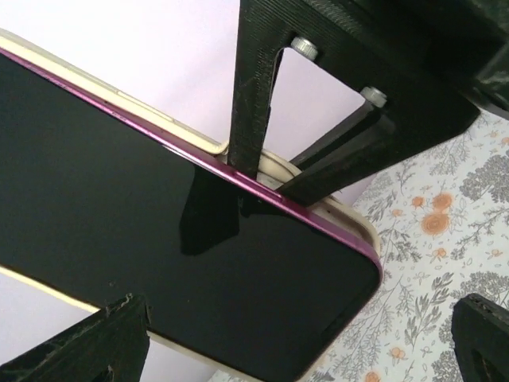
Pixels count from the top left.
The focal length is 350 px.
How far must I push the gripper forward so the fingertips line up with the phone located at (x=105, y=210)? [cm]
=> 2.4 cm
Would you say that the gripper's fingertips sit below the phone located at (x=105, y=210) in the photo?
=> yes
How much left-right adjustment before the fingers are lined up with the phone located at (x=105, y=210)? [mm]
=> 63 mm to the left
